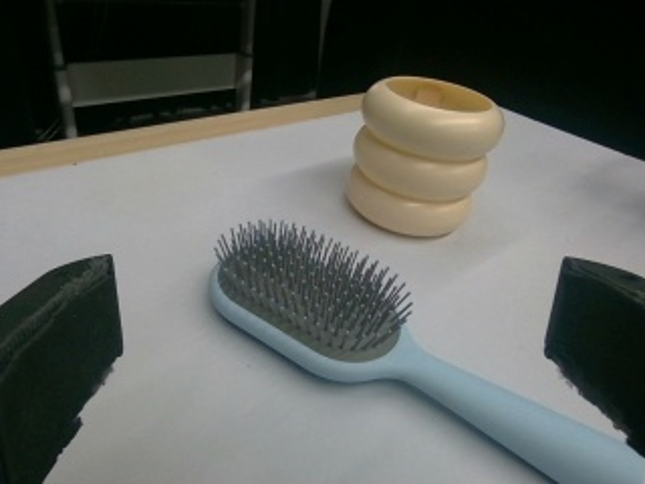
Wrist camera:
> Suppose the left side of the image were blacked out. Would the cream holder at pixel (428, 136) be hidden?
no
> To drag a selection box from the center of the hairbrush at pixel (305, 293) to the center of the handle in top-origin pixel coordinates, would the y displacement be positive or negative?
positive
> If you push the handle toward the centre of the photo, on which side of it are you, right or left?
right
> A person facing the same way as the camera: which side of the handle is the hairbrush on for them, right or left?
left
> Would the cream holder at pixel (428, 136) be on the left or right hand side of a person facing the camera head-on?
left
